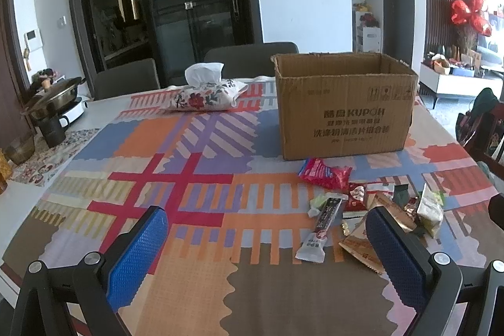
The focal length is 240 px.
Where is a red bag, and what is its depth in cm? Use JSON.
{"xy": [325, 173], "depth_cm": 34.1}
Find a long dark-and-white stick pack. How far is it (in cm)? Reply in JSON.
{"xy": [317, 232], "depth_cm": 26.6}
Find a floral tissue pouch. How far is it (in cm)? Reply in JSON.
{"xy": [206, 92], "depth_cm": 59.8}
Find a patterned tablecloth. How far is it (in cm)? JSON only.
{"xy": [199, 171], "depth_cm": 41.1}
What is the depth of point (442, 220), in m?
0.256
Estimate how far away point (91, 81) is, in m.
1.627
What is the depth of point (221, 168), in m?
0.412
